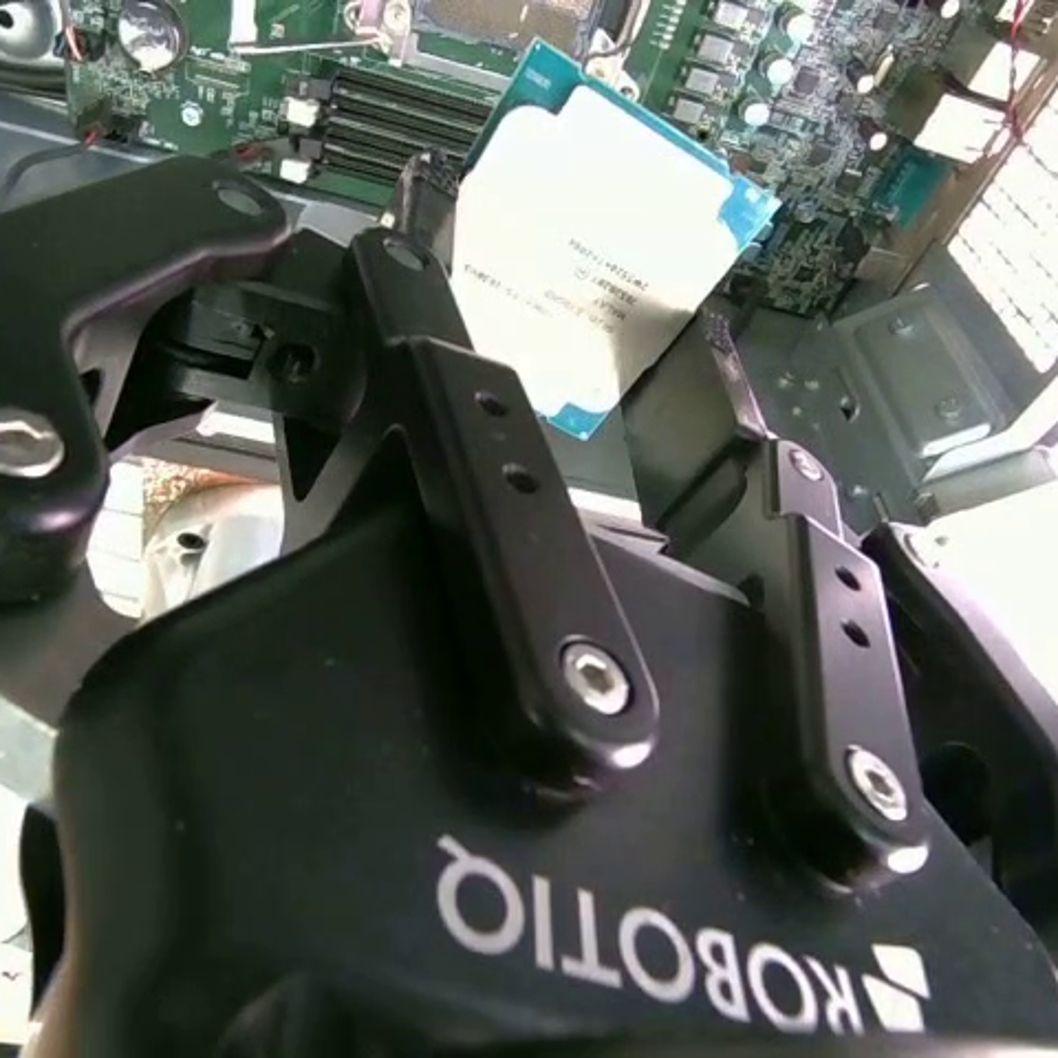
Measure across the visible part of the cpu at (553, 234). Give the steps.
Real size ≈ 4.1 cm
Endpoints: (462, 173), (685, 324)
Size in pixels = sqrt((685 - 462)^2 + (324 - 173)^2) = 269 px
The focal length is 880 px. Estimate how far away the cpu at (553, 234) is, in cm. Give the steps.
Distance from the camera = focal length * real size / size in pixels = 880 * 4.1 / 269 = 13.4 cm
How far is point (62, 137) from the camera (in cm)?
31.1
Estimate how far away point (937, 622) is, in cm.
10.3
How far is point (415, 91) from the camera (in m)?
0.299
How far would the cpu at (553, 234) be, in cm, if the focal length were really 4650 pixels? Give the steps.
Distance from the camera = focal length * real size / size in pixels = 4650 * 4.1 / 269 = 70.9 cm
